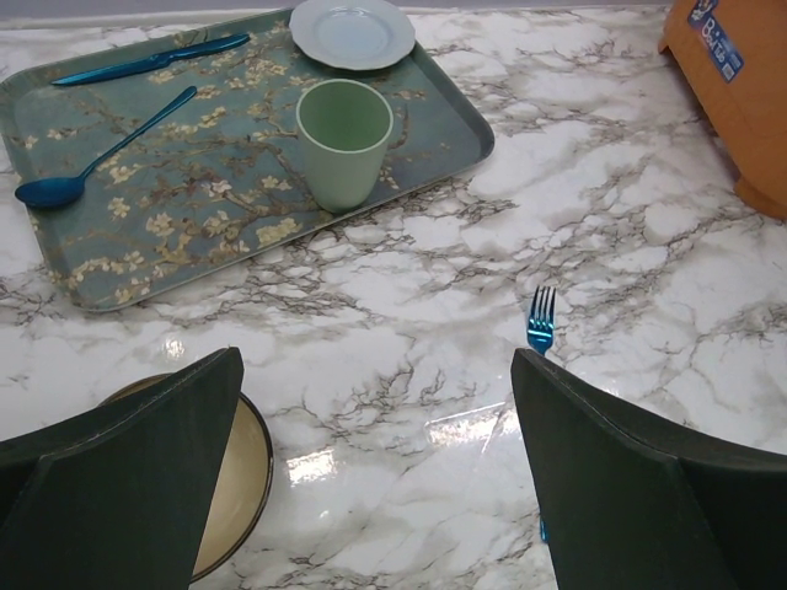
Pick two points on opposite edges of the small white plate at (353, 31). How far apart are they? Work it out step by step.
True size: about 14.6 cm
Edges: (292, 35), (415, 35)
Size in pixels = 415 - 292 = 123 px
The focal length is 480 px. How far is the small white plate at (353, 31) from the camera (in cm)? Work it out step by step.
Distance = focal length * true size / size in pixels = 480 * 14.6 / 123 = 57.0 cm
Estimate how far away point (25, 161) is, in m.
0.455
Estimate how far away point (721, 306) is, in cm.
47.8
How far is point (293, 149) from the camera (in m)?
0.499
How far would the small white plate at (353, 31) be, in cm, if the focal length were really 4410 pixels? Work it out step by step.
Distance = focal length * true size / size in pixels = 4410 * 14.6 / 123 = 523.5 cm
